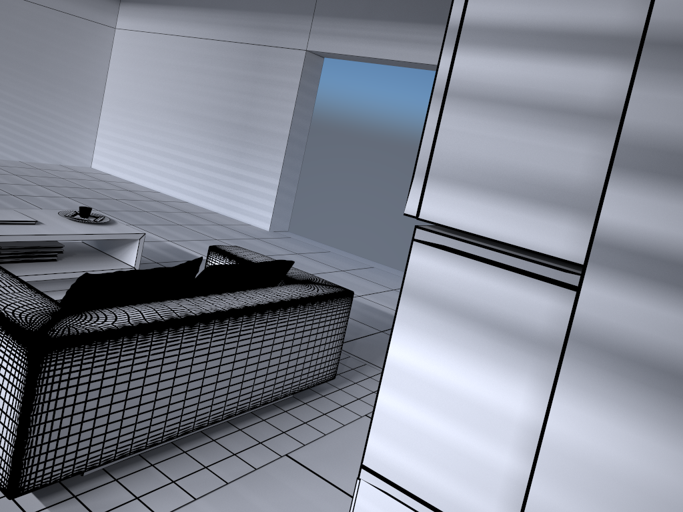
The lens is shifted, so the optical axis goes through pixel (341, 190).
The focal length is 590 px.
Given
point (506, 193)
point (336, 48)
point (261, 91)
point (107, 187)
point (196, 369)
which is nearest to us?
point (506, 193)

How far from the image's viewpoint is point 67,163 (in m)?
9.03

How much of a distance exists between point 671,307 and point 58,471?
6.20 feet

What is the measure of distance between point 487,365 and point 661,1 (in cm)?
51

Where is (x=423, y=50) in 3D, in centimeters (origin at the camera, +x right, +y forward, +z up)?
(85, 609, 145)

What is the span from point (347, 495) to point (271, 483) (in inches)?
11.3

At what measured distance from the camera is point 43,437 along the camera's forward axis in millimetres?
1738

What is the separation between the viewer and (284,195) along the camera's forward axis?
7255 millimetres

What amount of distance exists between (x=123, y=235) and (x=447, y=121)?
3.39m

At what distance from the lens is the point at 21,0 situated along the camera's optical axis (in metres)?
7.98

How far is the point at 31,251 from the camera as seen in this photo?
360cm

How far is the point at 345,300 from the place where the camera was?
9.64ft

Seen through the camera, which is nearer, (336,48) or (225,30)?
(336,48)

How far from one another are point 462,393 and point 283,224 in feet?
21.6

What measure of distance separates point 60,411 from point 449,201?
149 cm

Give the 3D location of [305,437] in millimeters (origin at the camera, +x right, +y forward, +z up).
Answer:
(-157, 2537, -1066)

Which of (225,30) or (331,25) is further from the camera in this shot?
(225,30)

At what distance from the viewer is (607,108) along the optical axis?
0.74 meters

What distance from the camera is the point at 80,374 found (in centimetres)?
179

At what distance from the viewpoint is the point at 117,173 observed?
896 centimetres

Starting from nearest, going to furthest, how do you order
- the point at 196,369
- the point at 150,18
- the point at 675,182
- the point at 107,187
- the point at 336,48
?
the point at 675,182
the point at 196,369
the point at 336,48
the point at 107,187
the point at 150,18

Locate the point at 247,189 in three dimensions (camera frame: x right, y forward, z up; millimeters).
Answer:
(-1181, 7406, 12)

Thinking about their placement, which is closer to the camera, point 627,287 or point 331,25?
point 627,287
